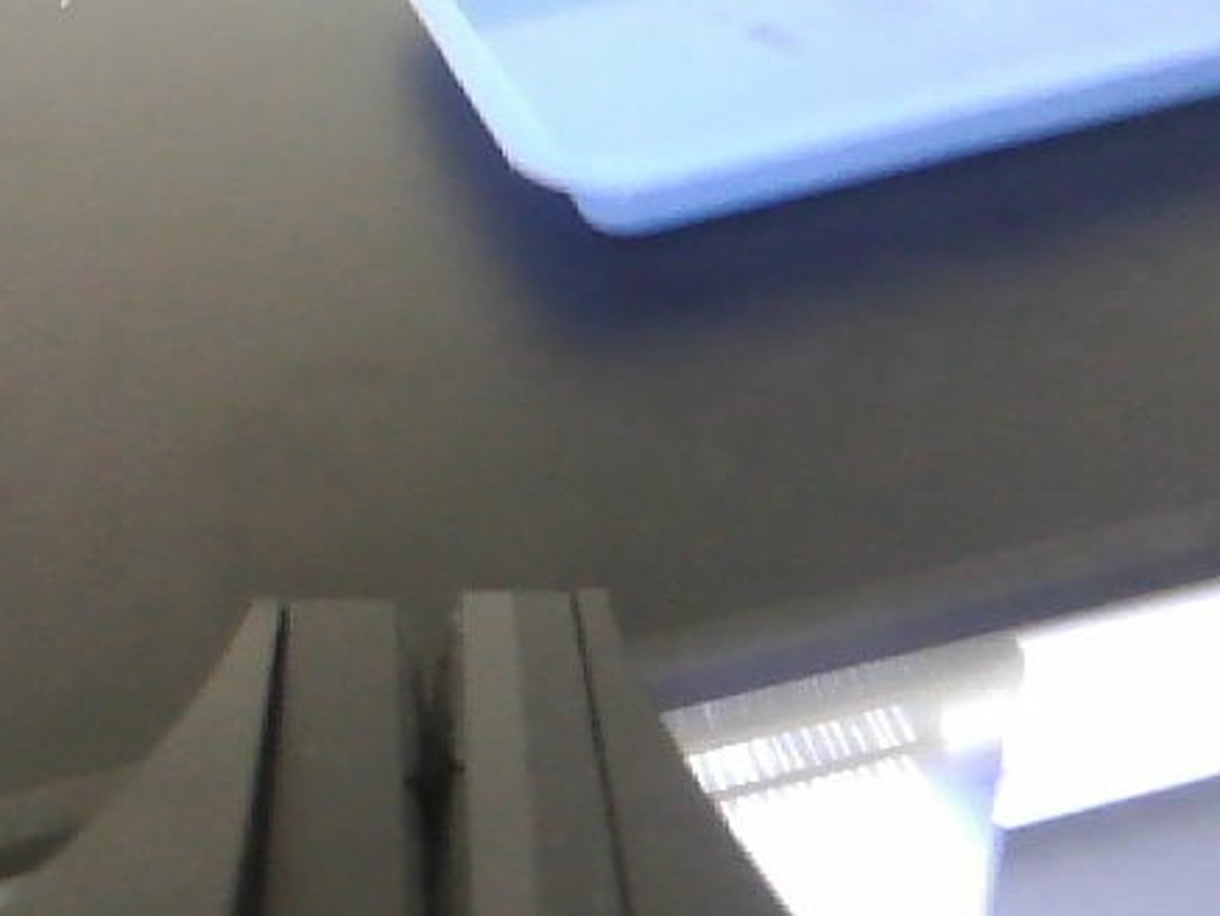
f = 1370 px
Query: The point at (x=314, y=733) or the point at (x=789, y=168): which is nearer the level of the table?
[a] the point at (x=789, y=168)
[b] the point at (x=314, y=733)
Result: a
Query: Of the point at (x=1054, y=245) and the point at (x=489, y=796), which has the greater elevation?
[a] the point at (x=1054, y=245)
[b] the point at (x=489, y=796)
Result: b
